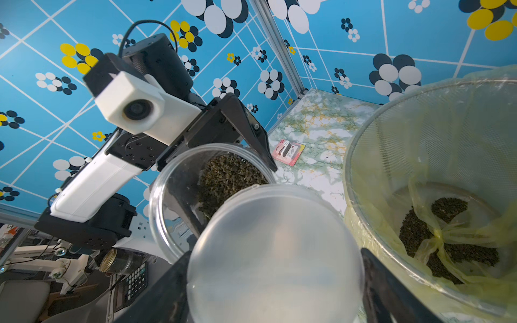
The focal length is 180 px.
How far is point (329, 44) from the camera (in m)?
0.610
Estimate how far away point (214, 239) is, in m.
0.080
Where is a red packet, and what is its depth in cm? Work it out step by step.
Location: (286, 154)
Endpoints: (281, 162), (293, 141)
Apparent size = √((293 - 281)² + (162 - 141)²) = 24 px
True size ≈ 9.3 cm
Depth = focal length · true size / apparent size = 180 · 9.3 / 24 = 69.8 cm
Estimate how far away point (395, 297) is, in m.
0.064
